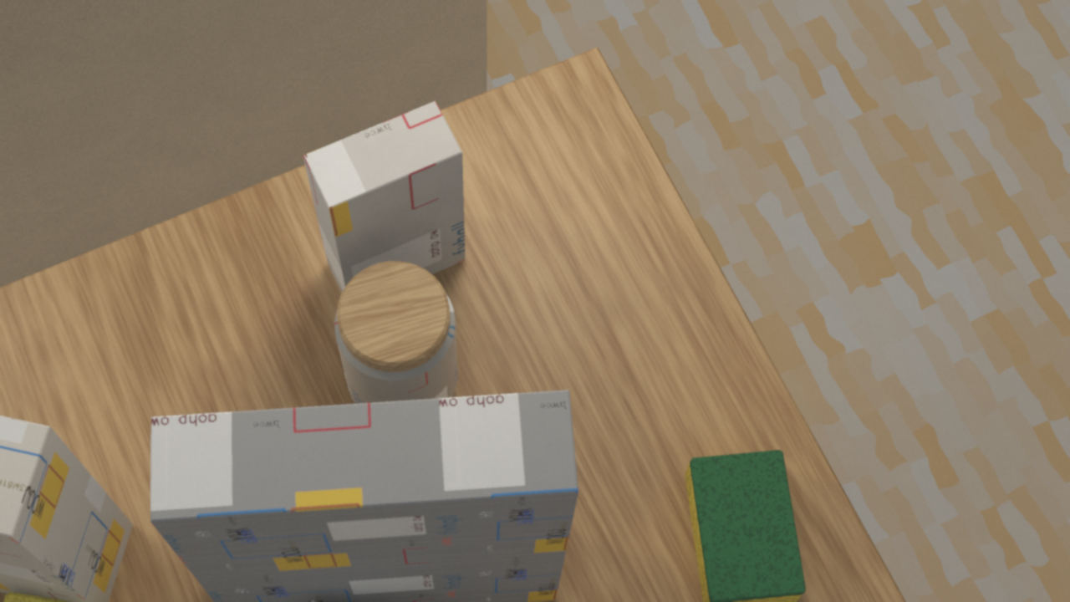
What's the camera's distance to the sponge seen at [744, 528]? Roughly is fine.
approx. 40 inches

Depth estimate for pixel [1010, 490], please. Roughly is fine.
approx. 67 inches

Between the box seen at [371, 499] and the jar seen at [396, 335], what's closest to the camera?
the box

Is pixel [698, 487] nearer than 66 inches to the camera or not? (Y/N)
Y

